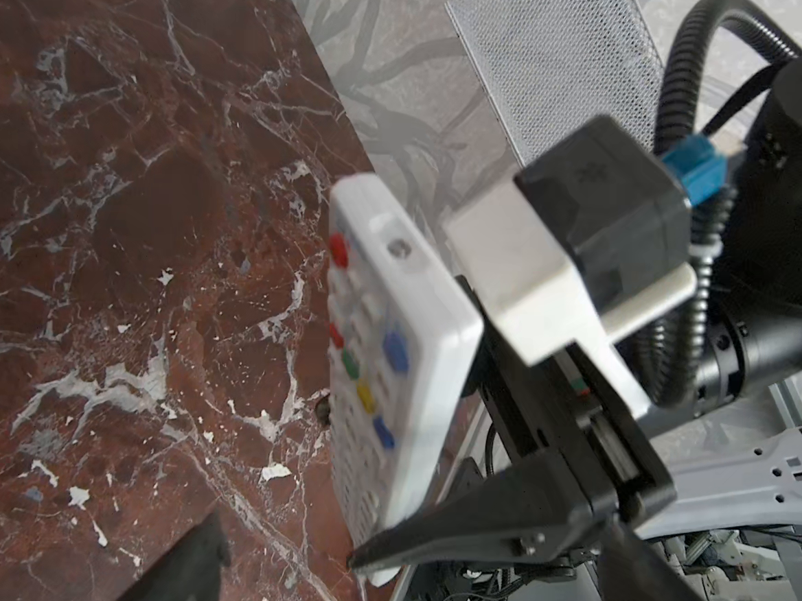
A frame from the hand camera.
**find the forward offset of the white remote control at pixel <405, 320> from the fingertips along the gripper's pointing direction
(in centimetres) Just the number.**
2.8

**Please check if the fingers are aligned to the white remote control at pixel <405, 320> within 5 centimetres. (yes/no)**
yes

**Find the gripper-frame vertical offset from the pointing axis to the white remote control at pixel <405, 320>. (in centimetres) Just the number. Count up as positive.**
3.5

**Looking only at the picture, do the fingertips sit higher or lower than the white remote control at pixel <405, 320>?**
lower

